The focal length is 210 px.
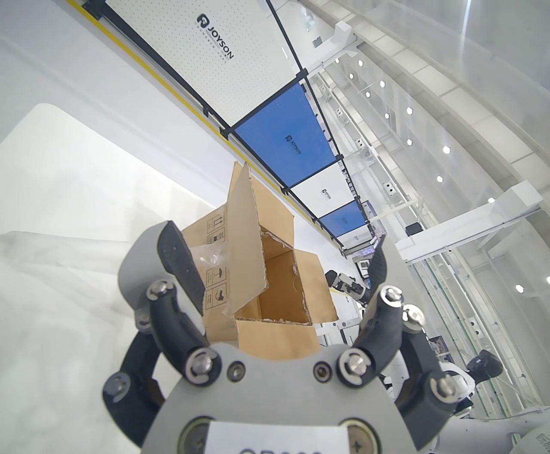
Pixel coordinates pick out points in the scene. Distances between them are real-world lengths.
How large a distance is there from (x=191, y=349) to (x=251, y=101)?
101.05 inches

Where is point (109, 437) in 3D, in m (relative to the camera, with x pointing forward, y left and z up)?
(0.241, 0.225, -0.279)

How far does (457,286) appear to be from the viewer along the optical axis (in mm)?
5616

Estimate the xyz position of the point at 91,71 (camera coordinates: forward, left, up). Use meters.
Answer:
(1.166, 1.165, 0.971)

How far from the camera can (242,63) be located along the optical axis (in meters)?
1.887

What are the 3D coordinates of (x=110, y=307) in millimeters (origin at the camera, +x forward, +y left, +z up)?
(318, 273, -130)

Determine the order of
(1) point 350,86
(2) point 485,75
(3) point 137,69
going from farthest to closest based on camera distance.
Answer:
(1) point 350,86, (2) point 485,75, (3) point 137,69

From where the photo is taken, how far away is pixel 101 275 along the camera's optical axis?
326 millimetres

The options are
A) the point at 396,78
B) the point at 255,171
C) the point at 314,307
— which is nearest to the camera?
the point at 314,307

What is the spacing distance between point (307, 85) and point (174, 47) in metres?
1.306

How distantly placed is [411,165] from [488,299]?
169.26 inches

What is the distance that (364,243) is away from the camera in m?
5.668

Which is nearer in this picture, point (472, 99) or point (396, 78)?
point (472, 99)

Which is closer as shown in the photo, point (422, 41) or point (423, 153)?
point (422, 41)

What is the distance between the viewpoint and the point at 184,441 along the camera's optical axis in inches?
1.86

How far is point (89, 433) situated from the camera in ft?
0.742

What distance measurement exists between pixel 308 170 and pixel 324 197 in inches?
33.37

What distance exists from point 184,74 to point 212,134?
57.1cm

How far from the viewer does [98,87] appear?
1.166 m

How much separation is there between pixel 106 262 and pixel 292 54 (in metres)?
2.355

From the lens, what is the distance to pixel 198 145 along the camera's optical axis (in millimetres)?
1858

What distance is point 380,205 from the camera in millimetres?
6224

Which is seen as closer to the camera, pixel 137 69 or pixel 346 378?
pixel 346 378
